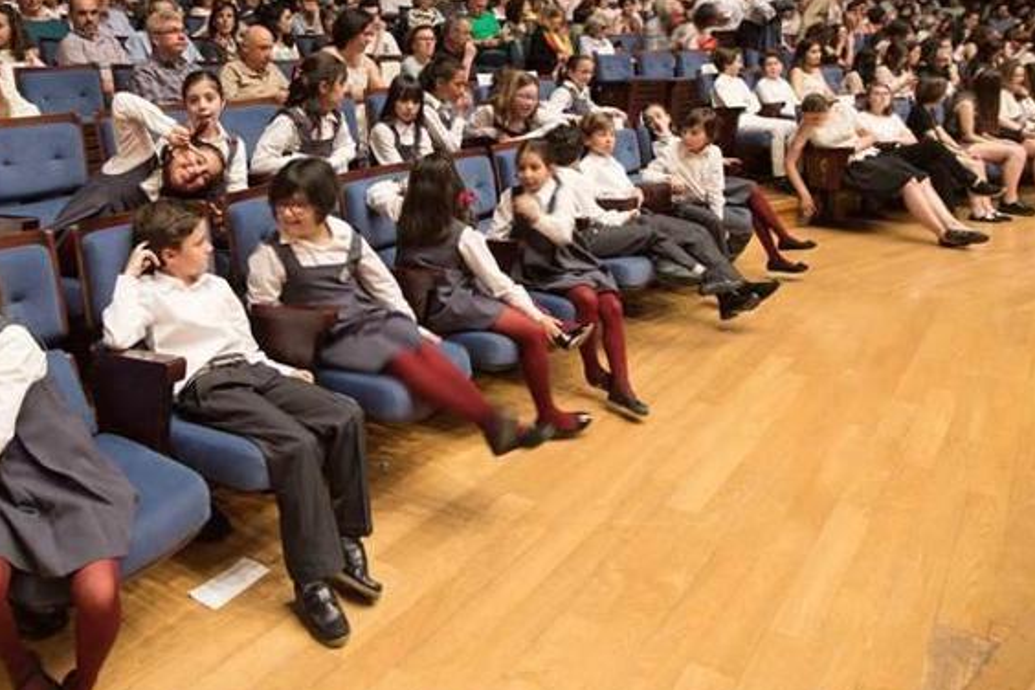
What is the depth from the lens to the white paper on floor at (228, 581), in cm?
152.0
